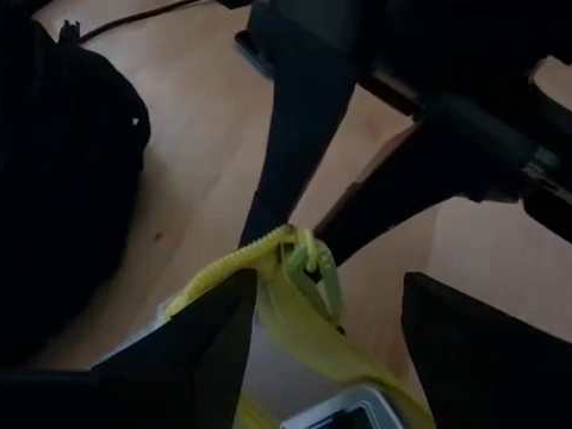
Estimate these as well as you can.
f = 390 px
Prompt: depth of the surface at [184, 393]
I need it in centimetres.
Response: The surface at [184, 393] sits about 5.4 centimetres away.

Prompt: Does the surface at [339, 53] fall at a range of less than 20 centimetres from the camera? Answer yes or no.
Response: yes

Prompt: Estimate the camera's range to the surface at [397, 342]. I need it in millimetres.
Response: Its depth is about 169 millimetres.

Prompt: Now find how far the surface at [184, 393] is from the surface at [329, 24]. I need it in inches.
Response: Somewhere around 3.3 inches.

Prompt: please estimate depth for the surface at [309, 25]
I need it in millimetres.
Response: Maybe 94 millimetres.

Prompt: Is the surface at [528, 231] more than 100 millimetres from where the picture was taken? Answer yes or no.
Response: yes

